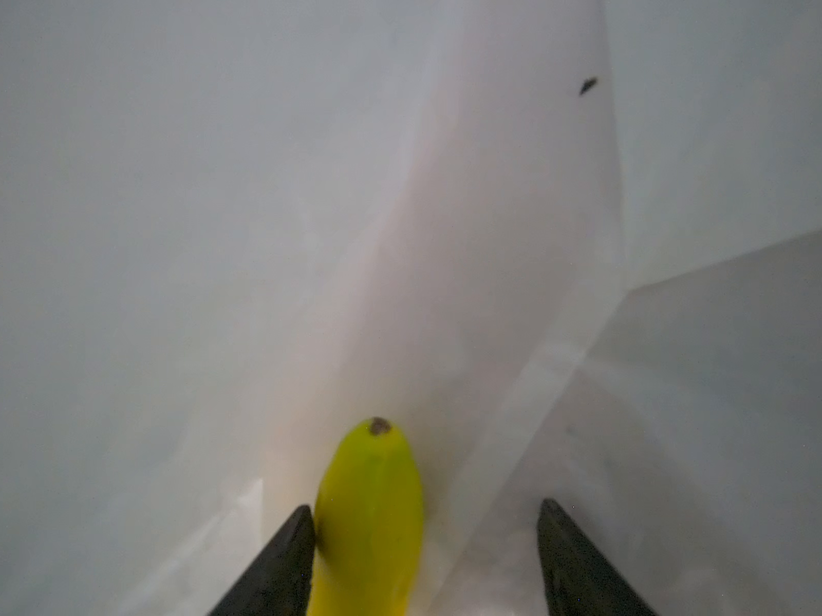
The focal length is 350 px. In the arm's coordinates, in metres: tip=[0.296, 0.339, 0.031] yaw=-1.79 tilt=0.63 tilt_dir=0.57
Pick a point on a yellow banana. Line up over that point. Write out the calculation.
Yellow banana: at (371, 507)
Going straight down, the gripper lands at: (418, 518)
Gap right in the picture ≈ -0.008 m
Gap up in the picture ≈ 0.007 m
Picture right, in the arm's axes = (cos(yaw), sin(yaw)) = (cos(-1.79), sin(-1.79)) = (-0.217, -0.976)
Picture up, in the arm's axes = (-sin(yaw), cos(yaw)) = (0.976, -0.217)
Move = gap right × picture right + gap up × picture up = -0.008 × (-0.217, -0.976) + 0.007 × (0.976, -0.217) = (0.009, 0.006) m
Target = tip + move = (0.296, 0.339) + (0.009, 0.006) = (0.305, 0.345) m
Distance to move = √(0.009² + 0.006²) = 0.011 m
Lined up to begin with (within 0.02 m)? 0.011 < 0.02, so yes
